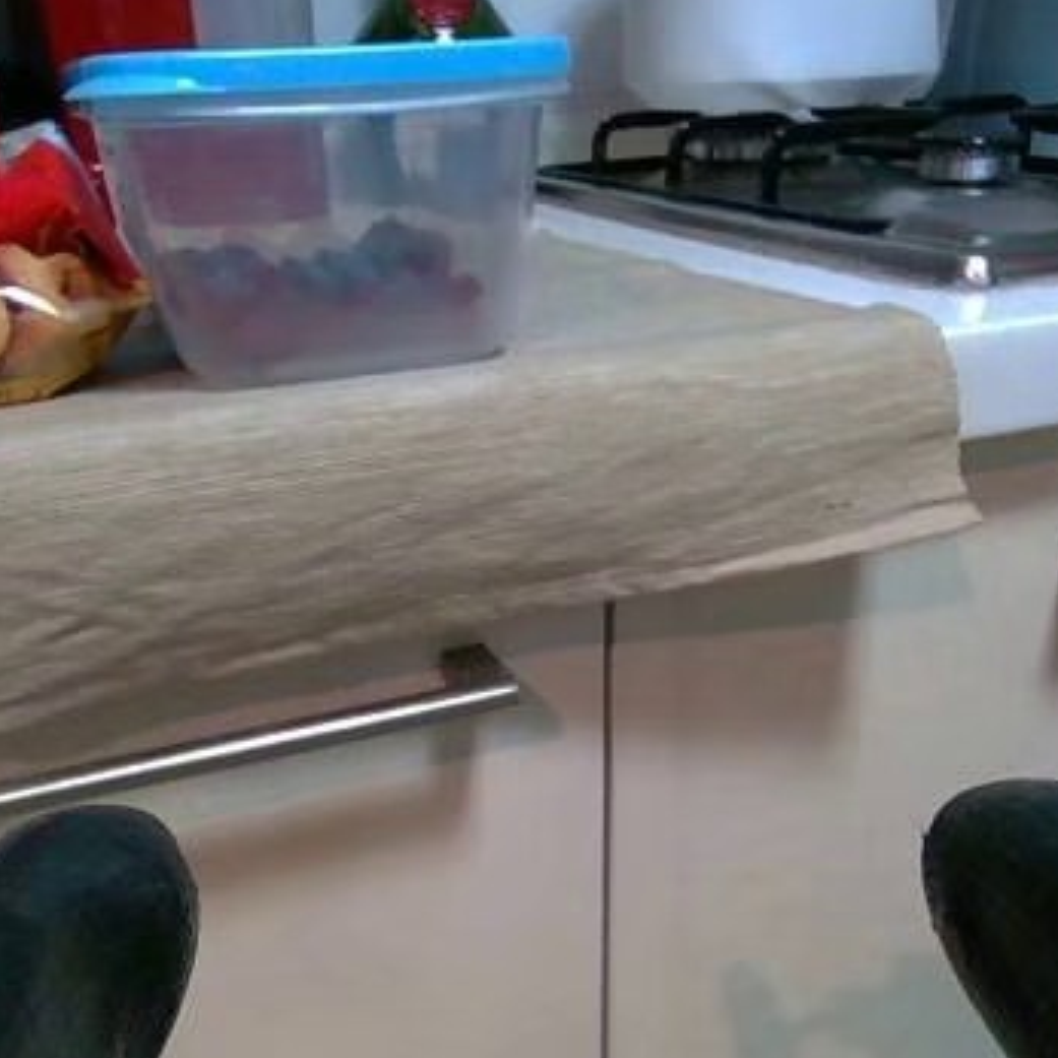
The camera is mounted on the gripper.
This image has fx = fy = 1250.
The container at (343, 257) has a width of 11.0 cm.
